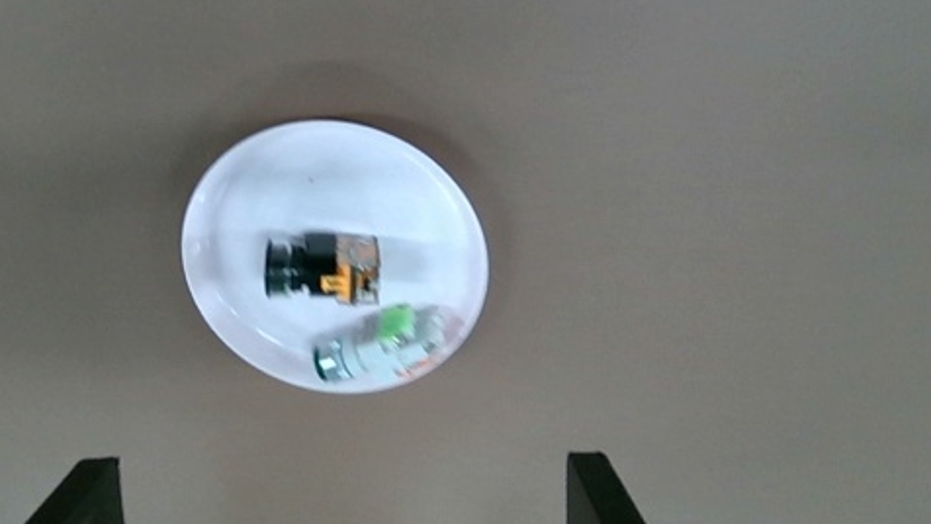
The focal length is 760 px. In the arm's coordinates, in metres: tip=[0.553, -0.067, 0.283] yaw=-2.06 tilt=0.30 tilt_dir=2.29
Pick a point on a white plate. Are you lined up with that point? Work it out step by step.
White plate: at (300, 178)
Where the gripper would land: (424, 100)
Offset right in the picture ~ -0.073 m
Offset up in the picture ~ -0.048 m
Picture right, in the arm's axes = (cos(yaw), sin(yaw)) = (cos(-2.06), sin(-2.06)) = (-0.470, -0.883)
Picture up, in the arm's axes = (-sin(yaw), cos(yaw)) = (0.883, -0.470)
Move = offset right * picture right + offset up * picture up = -0.073 * (-0.470, -0.883) + (-0.048) * (0.883, -0.470) = (-0.008, 0.087) m
Goal = tip + move = (0.553, -0.067) + (-0.008, 0.087) = (0.545, 0.020) m
Length of the move = sqrt((-0.008)**2 + 0.087**2) = 0.087 m
Lined up (within 0.02 m)? 0.087 >= 0.02, so no
